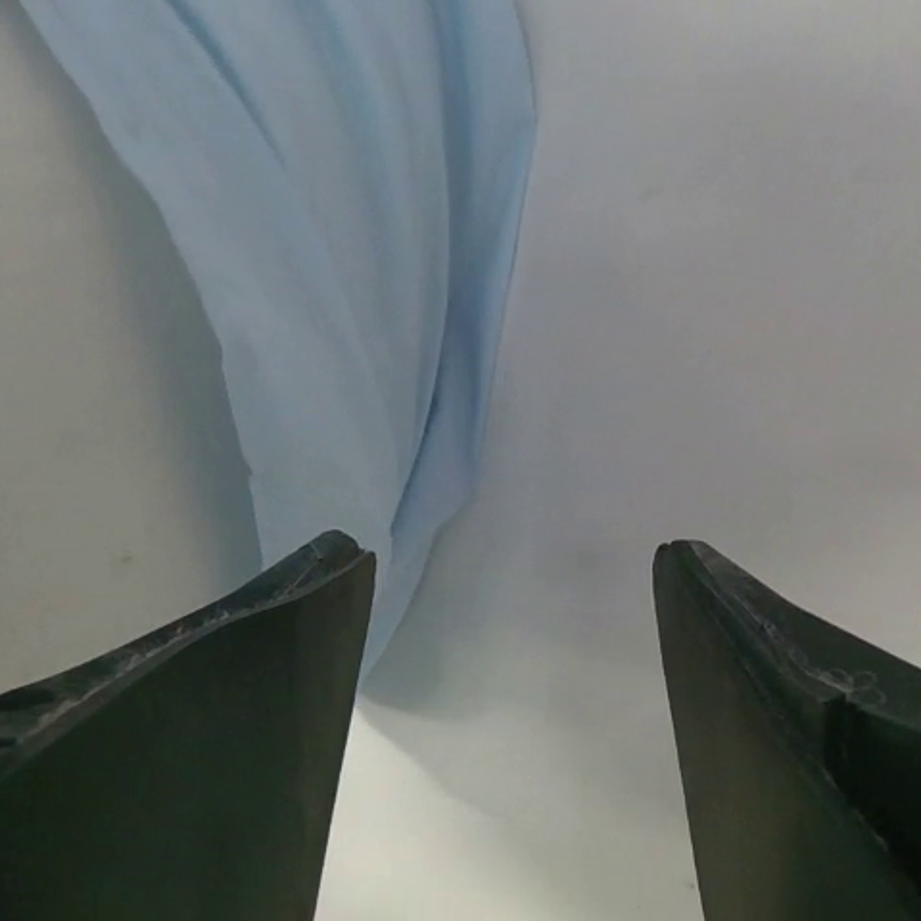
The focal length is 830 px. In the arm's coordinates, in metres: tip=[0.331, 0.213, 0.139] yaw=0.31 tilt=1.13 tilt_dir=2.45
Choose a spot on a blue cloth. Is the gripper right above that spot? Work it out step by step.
Blue cloth: at (317, 123)
Spot straight below the gripper: (853, 522)
Gap right in the image: about -0.156 m
Gap up in the image: about 0.134 m
Image right, in the arm's axes = (cos(yaw), sin(yaw)) = (cos(0.31), sin(0.31)) = (0.952, 0.305)
Image up, in the arm's axes = (-sin(yaw), cos(yaw)) = (-0.305, 0.952)
Move = gap right * image right + gap up * image up = -0.156 * (0.952, 0.305) + 0.134 * (-0.305, 0.952) = (-0.189, 0.080) m
Target = tip + move = (0.331, 0.213) + (-0.189, 0.080) = (0.142, 0.293) m
Length of the move = sqrt((-0.189)^2 + 0.080^2) = 0.205 m
Lined up (within 0.02 m)? 0.205 >= 0.02, so no
